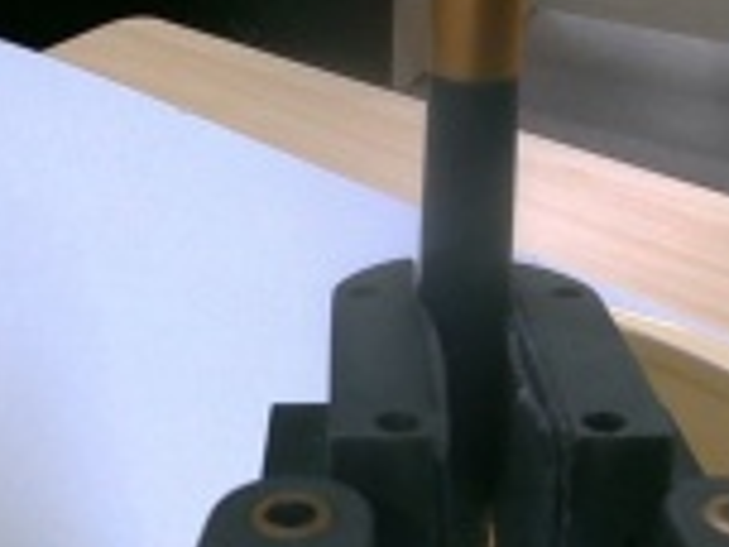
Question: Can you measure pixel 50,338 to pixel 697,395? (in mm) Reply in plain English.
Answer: From pixel 50,338 to pixel 697,395 it is 257 millimetres.

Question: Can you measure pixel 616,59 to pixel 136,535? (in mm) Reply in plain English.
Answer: From pixel 616,59 to pixel 136,535 it is 1620 millimetres.

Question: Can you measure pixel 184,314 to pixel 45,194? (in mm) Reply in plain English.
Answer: From pixel 184,314 to pixel 45,194 it is 119 millimetres.

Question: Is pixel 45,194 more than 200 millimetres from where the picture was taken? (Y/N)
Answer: Y

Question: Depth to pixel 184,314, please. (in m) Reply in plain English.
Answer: Seen from the camera, pixel 184,314 lies at a depth of 0.356 metres.

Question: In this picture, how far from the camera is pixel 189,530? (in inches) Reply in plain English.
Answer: Looking through the camera, pixel 189,530 is about 10.9 inches away.

